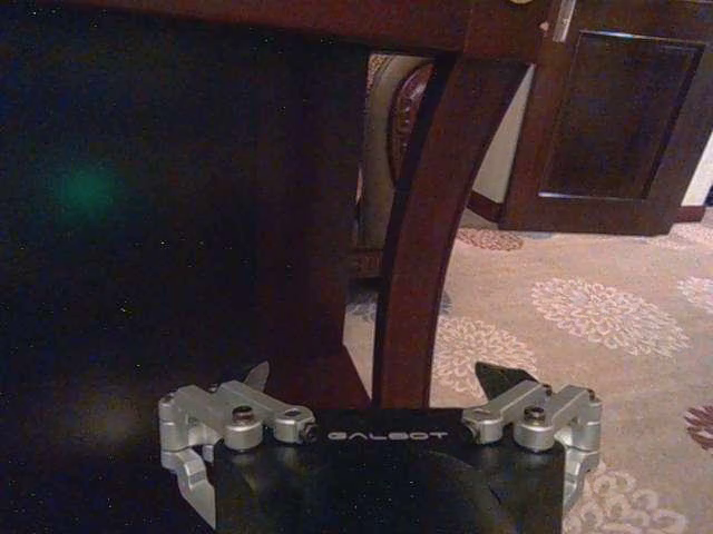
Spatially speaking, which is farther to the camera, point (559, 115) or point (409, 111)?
point (559, 115)

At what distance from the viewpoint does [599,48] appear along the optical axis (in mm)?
1637

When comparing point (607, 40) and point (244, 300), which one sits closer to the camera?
point (244, 300)

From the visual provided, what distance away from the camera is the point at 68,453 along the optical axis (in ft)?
2.154

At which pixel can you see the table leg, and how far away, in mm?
(417, 223), 445 mm

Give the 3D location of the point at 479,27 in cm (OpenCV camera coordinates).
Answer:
(9.5, -18.0, 31.9)

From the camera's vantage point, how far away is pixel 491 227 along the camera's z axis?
6.387 ft

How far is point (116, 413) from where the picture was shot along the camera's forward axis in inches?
28.56

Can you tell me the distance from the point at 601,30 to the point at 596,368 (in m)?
1.300

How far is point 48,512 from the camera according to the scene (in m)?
0.581

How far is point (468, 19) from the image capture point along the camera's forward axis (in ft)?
1.031

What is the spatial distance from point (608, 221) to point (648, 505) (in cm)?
151.7

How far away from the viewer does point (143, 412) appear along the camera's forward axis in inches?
28.71

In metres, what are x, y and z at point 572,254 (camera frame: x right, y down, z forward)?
(0.891, -0.063, 1.753)

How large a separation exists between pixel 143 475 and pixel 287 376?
0.293 metres

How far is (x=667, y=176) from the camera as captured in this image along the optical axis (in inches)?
75.27

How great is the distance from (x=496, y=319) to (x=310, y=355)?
613mm

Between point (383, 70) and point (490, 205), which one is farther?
point (490, 205)
